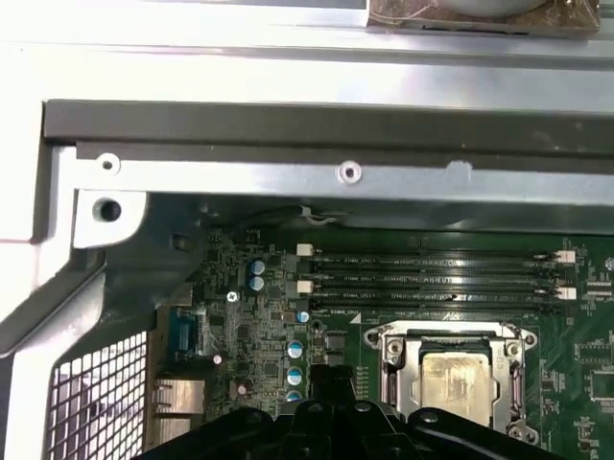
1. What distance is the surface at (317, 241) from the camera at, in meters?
0.225 meters
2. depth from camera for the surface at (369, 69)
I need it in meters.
0.260 meters
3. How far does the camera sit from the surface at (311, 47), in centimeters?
26.0 centimeters
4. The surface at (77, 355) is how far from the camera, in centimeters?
12.6 centimeters
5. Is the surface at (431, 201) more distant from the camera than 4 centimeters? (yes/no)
yes
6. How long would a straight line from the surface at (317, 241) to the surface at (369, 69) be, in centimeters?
12.9 centimeters
